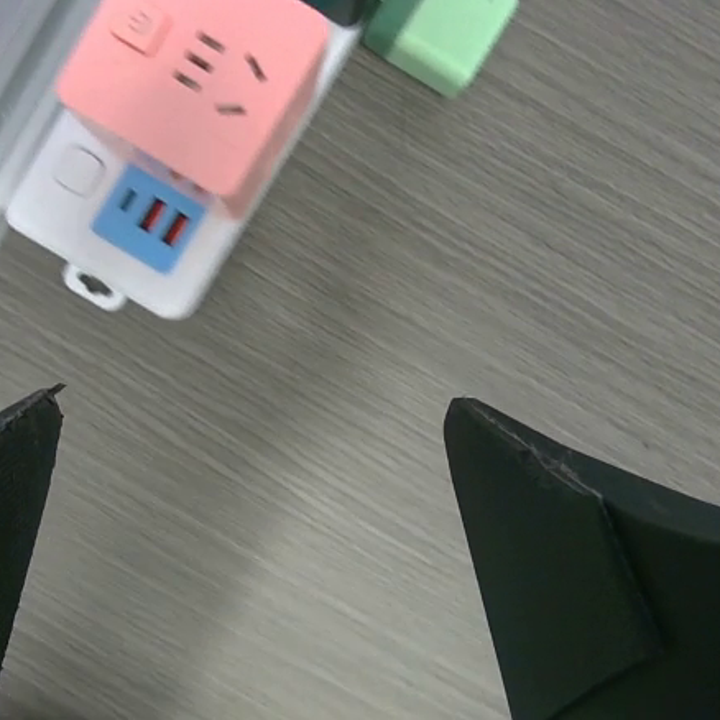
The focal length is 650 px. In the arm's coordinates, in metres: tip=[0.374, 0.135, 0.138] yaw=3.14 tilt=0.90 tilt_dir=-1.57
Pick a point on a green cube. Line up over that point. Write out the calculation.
Green cube: at (444, 12)
Going straight down, the gripper lands at: (261, 380)
Offset right in the image ~ 0.069 m
Offset up in the image ~ 0.139 m
Image right, in the arm's axes = (cos(yaw), sin(yaw)) = (cos(3.14), sin(3.14)) = (-1.000, 0.002)
Image up, in the arm's axes = (-sin(yaw), cos(yaw)) = (-0.002, -1.000)
Move = offset right * image right + offset up * image up = 0.069 * (-1.000, 0.002) + 0.139 * (-0.002, -1.000) = (-0.069, -0.139) m
Goal = tip + move = (0.374, 0.135) + (-0.069, -0.139) = (0.305, -0.004) m
Distance to move = sqrt((-0.069)**2 + (-0.139)**2) = 0.155 m
Already lined up (within 0.02 m)? 0.155 >= 0.02, so no
